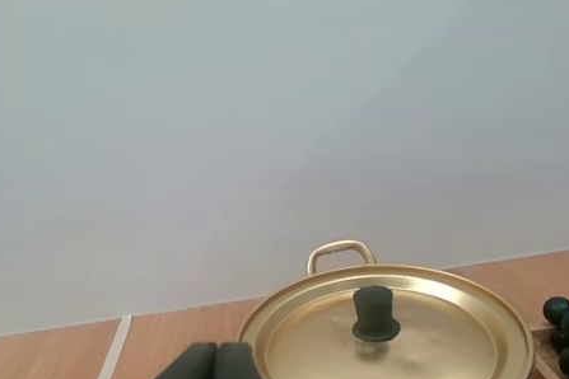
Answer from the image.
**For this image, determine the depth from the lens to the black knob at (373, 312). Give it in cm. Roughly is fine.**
Roughly 28 cm.

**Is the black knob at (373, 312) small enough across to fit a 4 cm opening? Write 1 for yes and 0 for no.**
1

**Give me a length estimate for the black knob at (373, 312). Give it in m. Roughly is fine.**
Around 0.03 m, longest side.

